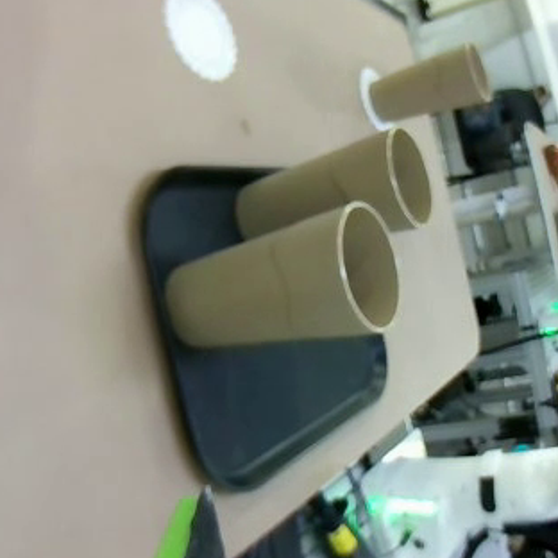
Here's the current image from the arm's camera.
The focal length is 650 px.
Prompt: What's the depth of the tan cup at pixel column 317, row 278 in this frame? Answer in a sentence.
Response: The z-distance from the camera to the tan cup at pixel column 317, row 278 is 0.391 meters.

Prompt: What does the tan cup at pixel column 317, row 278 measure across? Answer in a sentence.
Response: Measured across, the tan cup at pixel column 317, row 278 comes to 0.072 meters.

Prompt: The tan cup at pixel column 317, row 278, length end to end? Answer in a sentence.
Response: At its longest, the tan cup at pixel column 317, row 278 measures roughly 0.166 meters.

